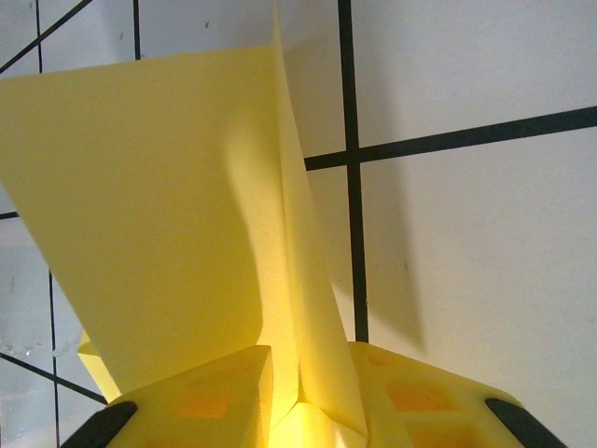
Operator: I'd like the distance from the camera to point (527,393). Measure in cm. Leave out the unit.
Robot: 7.9
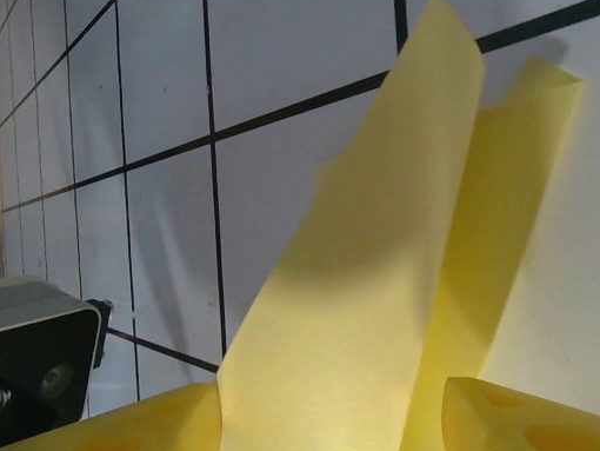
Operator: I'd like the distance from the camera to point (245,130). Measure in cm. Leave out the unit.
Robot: 18.1
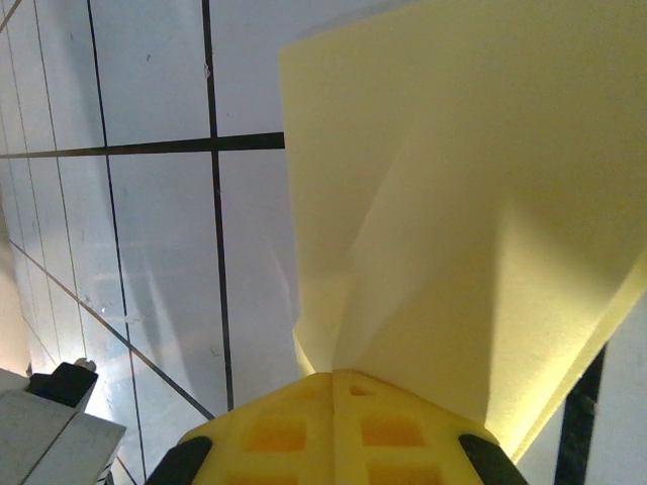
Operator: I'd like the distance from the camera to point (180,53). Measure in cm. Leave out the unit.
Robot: 12.5
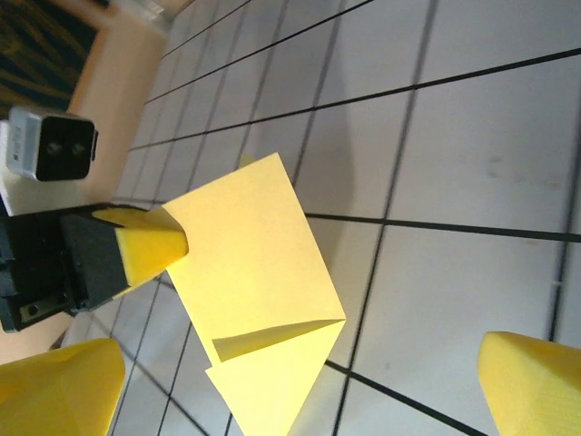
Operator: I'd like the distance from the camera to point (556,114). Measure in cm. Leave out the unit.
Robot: 18.4
